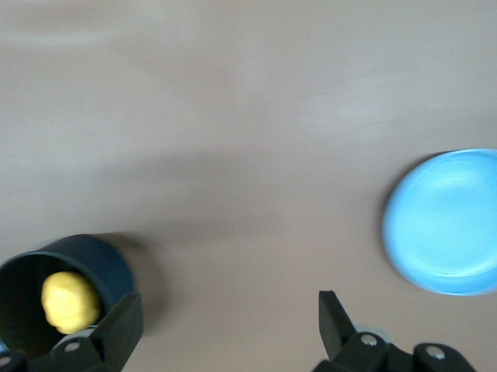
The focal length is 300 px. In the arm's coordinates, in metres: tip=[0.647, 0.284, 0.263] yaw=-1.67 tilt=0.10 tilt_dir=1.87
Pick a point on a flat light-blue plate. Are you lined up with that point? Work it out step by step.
Flat light-blue plate: at (446, 221)
Where the gripper would land: (257, 201)
Error right in the image: about 0.256 m
Error up in the image: about -0.027 m
Image right, in the arm's axes = (cos(yaw), sin(yaw)) = (cos(-1.67), sin(-1.67)) = (-0.099, -0.995)
Image up, in the arm's axes = (-sin(yaw), cos(yaw)) = (0.995, -0.099)
Move = error right * image right + error up * image up = 0.256 * (-0.099, -0.995) + (-0.027) * (0.995, -0.099) = (-0.052, -0.252) m
Target = tip + move = (0.647, 0.284) + (-0.052, -0.252) = (0.595, 0.032) m
Distance to move = sqrt((-0.052)^2 + (-0.252)^2) = 0.257 m
Lined up (within 0.02 m)? 0.257 >= 0.02, so no
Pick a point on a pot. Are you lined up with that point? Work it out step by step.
Pot: at (86, 264)
Where the gripper would land: (257, 201)
Error right in the image: about -0.205 m
Error up in the image: about -0.062 m
Image right, in the arm's axes = (cos(yaw), sin(yaw)) = (cos(-1.67), sin(-1.67)) = (-0.099, -0.995)
Image up, in the arm's axes = (-sin(yaw), cos(yaw)) = (0.995, -0.099)
Move = error right * image right + error up * image up = -0.205 * (-0.099, -0.995) + (-0.062) * (0.995, -0.099) = (-0.041, 0.210) m
Target = tip + move = (0.647, 0.284) + (-0.041, 0.210) = (0.606, 0.494) m
Distance to move = sqrt((-0.041)^2 + 0.210^2) = 0.214 m
Lined up (within 0.02 m)? 0.214 >= 0.02, so no
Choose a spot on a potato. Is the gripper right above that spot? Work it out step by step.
Potato: at (71, 301)
Where the gripper would land: (257, 201)
Error right in the image: about -0.248 m
Error up in the image: about -0.124 m
Image right, in the arm's axes = (cos(yaw), sin(yaw)) = (cos(-1.67), sin(-1.67)) = (-0.099, -0.995)
Image up, in the arm's axes = (-sin(yaw), cos(yaw)) = (0.995, -0.099)
Move = error right * image right + error up * image up = -0.248 * (-0.099, -0.995) + (-0.124) * (0.995, -0.099) = (-0.099, 0.259) m
Target = tip + move = (0.647, 0.284) + (-0.099, 0.259) = (0.548, 0.543) m
Distance to move = sqrt((-0.099)^2 + 0.259^2) = 0.277 m
Lined up (within 0.02 m)? 0.277 >= 0.02, so no
